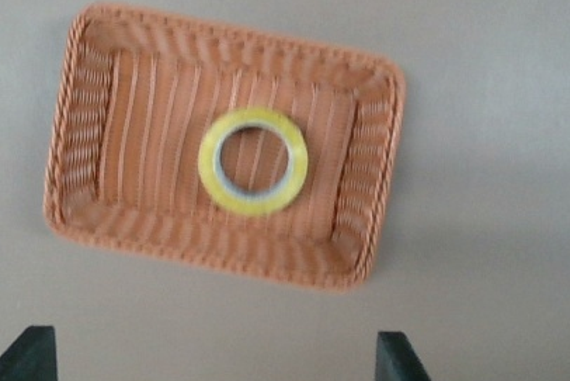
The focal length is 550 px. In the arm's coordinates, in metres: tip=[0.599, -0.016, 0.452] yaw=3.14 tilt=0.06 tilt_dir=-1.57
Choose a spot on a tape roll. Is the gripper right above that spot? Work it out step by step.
Tape roll: at (252, 204)
Where the gripper would land: (243, 200)
Gap right in the image ≈ 0.009 m
Gap up in the image ≈ -0.004 m
Image right, in the arm's axes = (cos(yaw), sin(yaw)) = (cos(3.14), sin(3.14)) = (-1.000, 0.002)
Image up, in the arm's axes = (-sin(yaw), cos(yaw)) = (-0.002, -1.000)
Move = gap right × image right + gap up × image up = 0.009 × (-1.000, 0.002) + (-0.004) × (-0.002, -1.000) = (-0.009, 0.004) m
New position = tip + move = (0.599, -0.016) + (-0.009, 0.004) = (0.590, -0.012) m
Length of the move = √((-0.009)² + 0.004²) = 0.010 m
Lined up (within 0.02 m)? 0.010 < 0.02, so yes
